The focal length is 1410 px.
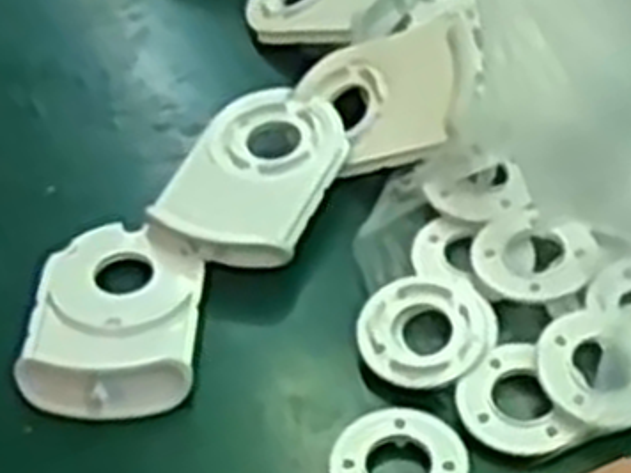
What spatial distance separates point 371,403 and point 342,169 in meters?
0.107

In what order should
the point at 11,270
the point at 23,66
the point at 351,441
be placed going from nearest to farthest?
the point at 351,441, the point at 11,270, the point at 23,66

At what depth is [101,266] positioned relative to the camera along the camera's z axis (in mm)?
517

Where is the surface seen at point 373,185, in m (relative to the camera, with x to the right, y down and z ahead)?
(0.022, -0.020, 0.547)

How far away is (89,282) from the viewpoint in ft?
1.678

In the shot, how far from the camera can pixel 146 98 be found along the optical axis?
598 millimetres

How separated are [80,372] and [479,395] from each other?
0.134 m

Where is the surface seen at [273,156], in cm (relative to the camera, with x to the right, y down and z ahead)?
(-1.6, -3.1, 55.1)

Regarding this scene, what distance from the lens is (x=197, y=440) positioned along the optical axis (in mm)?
482

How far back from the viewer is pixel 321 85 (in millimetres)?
565

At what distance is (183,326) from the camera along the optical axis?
502 millimetres

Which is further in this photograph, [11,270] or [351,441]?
[11,270]

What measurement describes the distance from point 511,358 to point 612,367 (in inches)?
1.45

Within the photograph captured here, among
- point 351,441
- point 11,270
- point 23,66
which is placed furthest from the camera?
point 23,66

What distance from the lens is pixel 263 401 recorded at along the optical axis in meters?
0.488

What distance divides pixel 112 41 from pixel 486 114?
0.604 ft

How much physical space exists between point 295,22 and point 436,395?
0.654 feet

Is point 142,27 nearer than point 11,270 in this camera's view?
No

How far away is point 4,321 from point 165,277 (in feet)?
0.195

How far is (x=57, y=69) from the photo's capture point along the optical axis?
1.998 ft

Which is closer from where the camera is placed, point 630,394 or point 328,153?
point 630,394

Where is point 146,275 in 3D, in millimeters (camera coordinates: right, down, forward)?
(-62, 14, 516)

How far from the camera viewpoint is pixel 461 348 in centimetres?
47.9
